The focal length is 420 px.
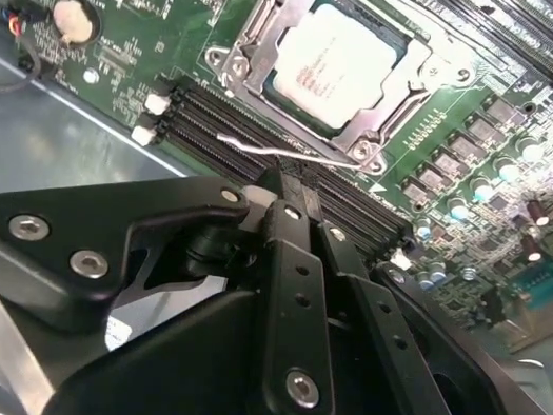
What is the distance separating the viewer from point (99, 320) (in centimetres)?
6.8

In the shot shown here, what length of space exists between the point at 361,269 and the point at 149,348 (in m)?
0.065

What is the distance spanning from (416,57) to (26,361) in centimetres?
16.8

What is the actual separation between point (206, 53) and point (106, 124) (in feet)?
0.235

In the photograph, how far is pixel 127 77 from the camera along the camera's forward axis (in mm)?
210

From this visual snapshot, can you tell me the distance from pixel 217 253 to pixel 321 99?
10.6 centimetres

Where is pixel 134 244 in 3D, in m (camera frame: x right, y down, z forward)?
(-0.029, 0.008, 0.084)

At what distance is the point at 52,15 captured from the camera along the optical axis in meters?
0.198

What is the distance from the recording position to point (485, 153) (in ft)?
0.637

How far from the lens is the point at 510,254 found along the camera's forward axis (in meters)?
0.223

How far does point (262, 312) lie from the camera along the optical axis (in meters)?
0.078

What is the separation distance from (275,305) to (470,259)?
18.7cm

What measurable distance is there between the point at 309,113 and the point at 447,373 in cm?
12.8

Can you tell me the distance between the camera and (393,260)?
0.720 ft

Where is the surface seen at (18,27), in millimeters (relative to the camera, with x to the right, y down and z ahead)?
(-118, -82, 185)

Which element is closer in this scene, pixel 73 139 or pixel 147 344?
pixel 147 344

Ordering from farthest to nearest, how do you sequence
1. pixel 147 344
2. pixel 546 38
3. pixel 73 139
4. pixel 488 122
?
1. pixel 73 139
2. pixel 488 122
3. pixel 546 38
4. pixel 147 344

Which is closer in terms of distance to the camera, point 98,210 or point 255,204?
point 98,210

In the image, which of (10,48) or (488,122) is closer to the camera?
(488,122)

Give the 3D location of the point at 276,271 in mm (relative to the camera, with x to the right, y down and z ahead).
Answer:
(0, 13, 88)

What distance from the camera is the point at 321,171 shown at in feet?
0.713

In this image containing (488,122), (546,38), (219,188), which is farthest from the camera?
(488,122)

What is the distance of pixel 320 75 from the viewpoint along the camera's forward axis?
7.16 inches
